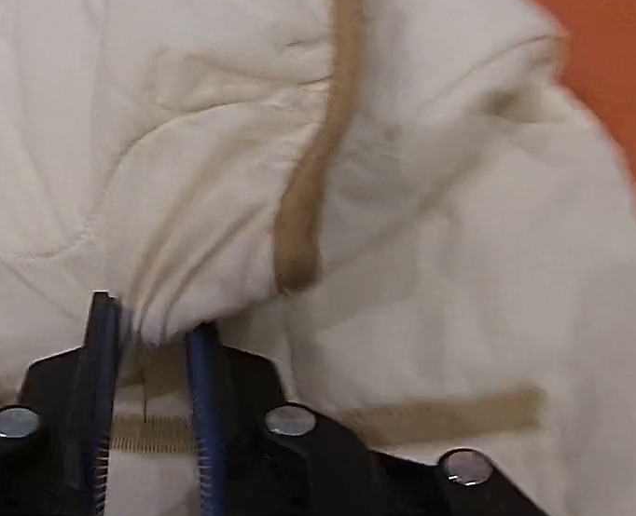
Question: How far does the camera sit from the spot at (x=448, y=107), in cm? Tell me briefly.
Answer: The camera is 12.8 cm from the spot at (x=448, y=107).

Question: How far does the camera sit from the spot at (x=381, y=107), in cm? Tell me briefly.
Answer: The camera is 12.9 cm from the spot at (x=381, y=107).

Question: How far does the camera sit from the spot at (x=458, y=471), in cm? Tell me briefly.
Answer: The camera is 7.6 cm from the spot at (x=458, y=471).

Question: How far does the camera sit from the spot at (x=433, y=278), in cm? Tell me briefly.
Answer: The camera is 13.0 cm from the spot at (x=433, y=278).

Question: How far does the camera sit from the spot at (x=424, y=208), in cm? Tell me briefly.
Answer: The camera is 13.4 cm from the spot at (x=424, y=208).

